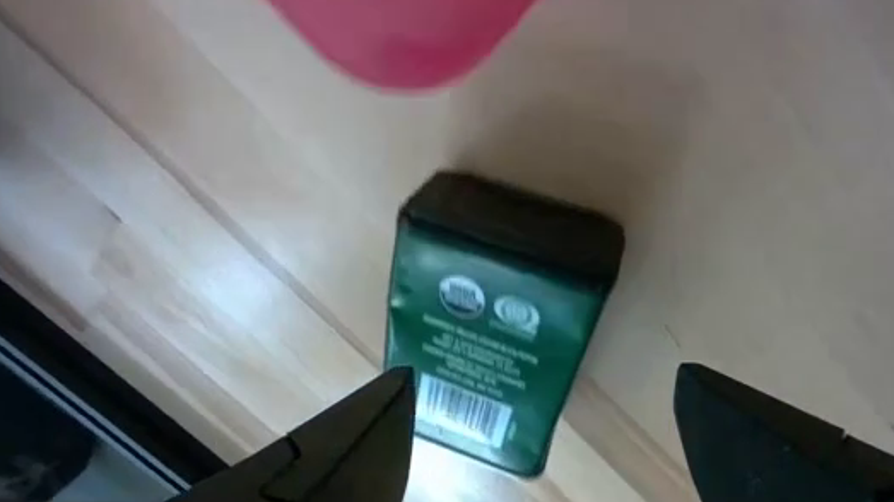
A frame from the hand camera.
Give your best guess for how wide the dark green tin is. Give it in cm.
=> ~5.5 cm
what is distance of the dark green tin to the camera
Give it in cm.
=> ~14.9 cm
